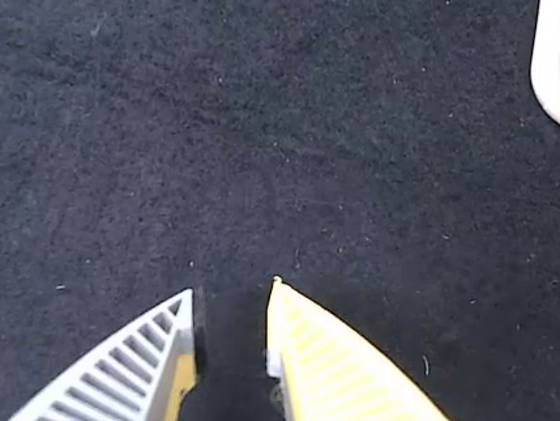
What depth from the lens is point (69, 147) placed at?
0.515 ft

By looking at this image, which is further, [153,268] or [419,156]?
[419,156]

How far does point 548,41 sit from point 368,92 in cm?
5.9

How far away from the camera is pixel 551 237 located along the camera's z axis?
0.169 metres

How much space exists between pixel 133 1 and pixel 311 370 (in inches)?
4.88

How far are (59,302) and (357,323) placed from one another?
74 mm

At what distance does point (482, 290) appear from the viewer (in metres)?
0.161

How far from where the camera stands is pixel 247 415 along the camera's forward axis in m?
0.141

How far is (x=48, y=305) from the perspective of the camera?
14.2cm

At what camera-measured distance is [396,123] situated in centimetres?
17.4

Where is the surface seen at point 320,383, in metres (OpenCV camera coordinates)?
(0.007, 0.030, 0.102)

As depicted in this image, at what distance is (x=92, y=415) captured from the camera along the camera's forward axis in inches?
3.47

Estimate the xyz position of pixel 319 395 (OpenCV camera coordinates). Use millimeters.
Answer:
(6, 31, 99)

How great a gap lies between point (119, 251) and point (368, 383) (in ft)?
0.250

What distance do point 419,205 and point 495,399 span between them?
5.2cm

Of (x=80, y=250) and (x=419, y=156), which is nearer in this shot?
(x=80, y=250)

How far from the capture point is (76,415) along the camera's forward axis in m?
0.089

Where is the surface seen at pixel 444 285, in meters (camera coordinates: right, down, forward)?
(0.043, 0.020, 0.160)

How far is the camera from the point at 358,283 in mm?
156

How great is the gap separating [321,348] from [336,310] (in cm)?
4.1
